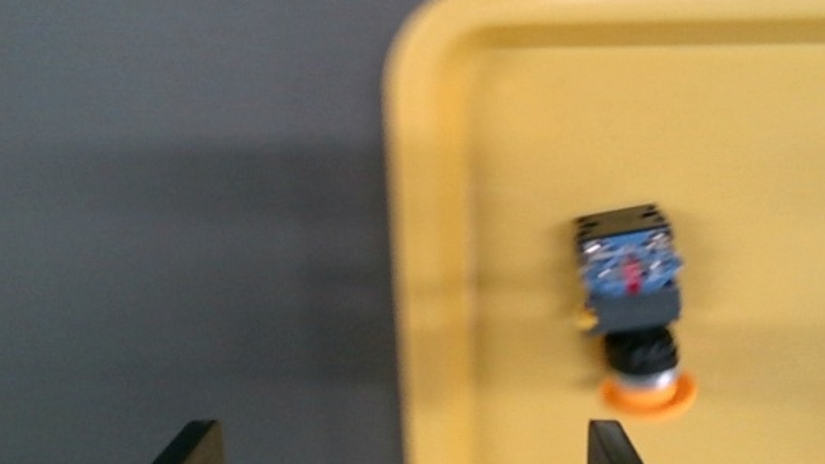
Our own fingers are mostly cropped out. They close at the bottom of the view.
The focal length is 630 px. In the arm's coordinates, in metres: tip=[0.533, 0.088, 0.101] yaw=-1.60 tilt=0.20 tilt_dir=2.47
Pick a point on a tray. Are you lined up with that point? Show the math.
Tray: pixel (769, 105)
Spot straight below the gripper: (430, 315)
Error right in the image: about 0.125 m
Error up in the image: about 0.080 m
Image right, in the arm's axes = (cos(yaw), sin(yaw)) = (cos(-1.60), sin(-1.60)) = (-0.029, -1.000)
Image up, in the arm's axes = (-sin(yaw), cos(yaw)) = (1.000, -0.029)
Move = error right * image right + error up * image up = 0.125 * (-0.029, -1.000) + 0.080 * (1.000, -0.029) = (0.076, -0.127) m
Target = tip + move = (0.533, 0.088) + (0.076, -0.127) = (0.609, -0.039) m
Distance to move = sqrt(0.076^2 + (-0.127)^2) = 0.148 m
Lined up (within 0.02 m)? 0.148 >= 0.02, so no
